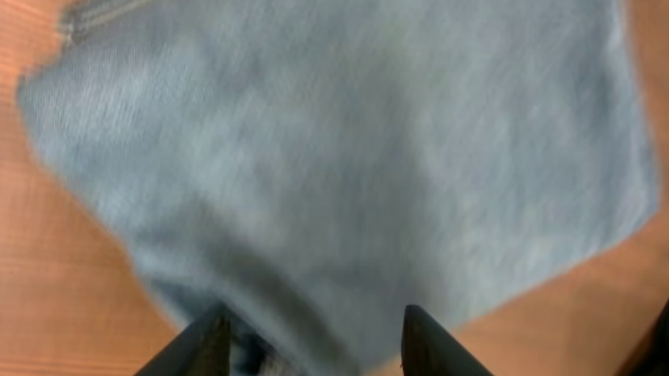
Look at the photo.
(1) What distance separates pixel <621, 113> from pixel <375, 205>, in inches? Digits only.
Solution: 8.0
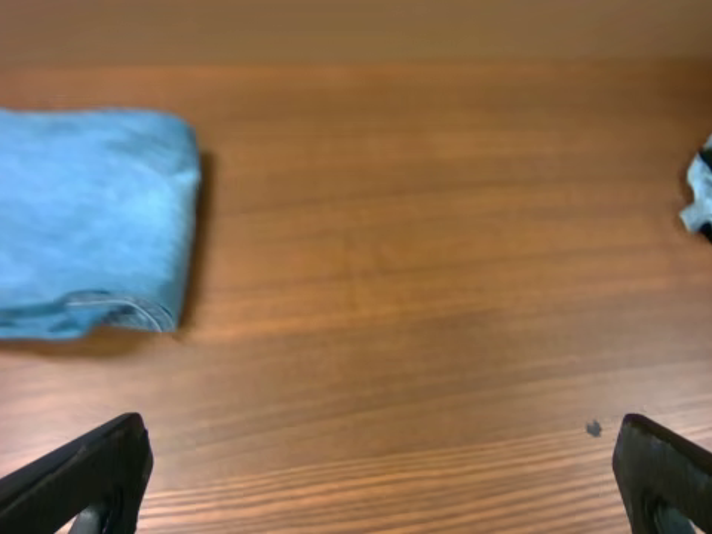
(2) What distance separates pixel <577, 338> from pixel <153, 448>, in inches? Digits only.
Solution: 15.5
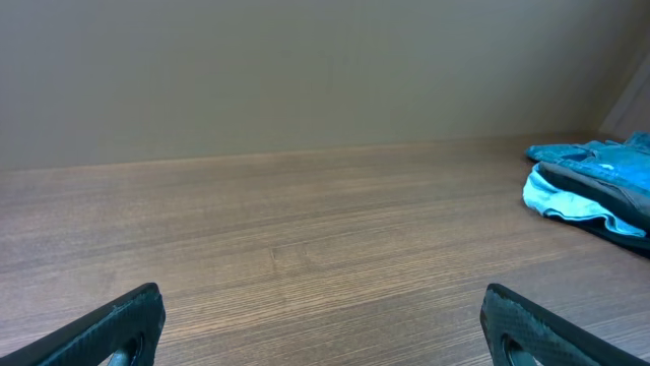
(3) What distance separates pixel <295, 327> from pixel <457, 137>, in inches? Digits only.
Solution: 24.0
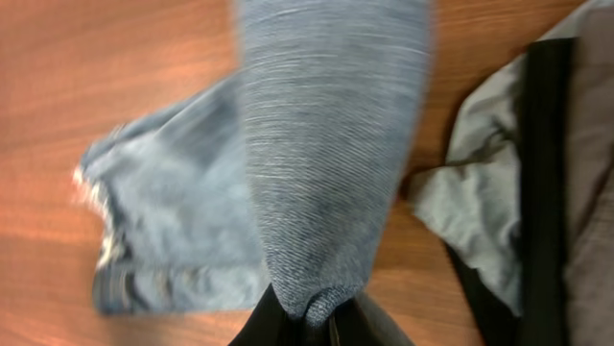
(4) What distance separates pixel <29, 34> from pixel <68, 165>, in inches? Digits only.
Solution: 8.3
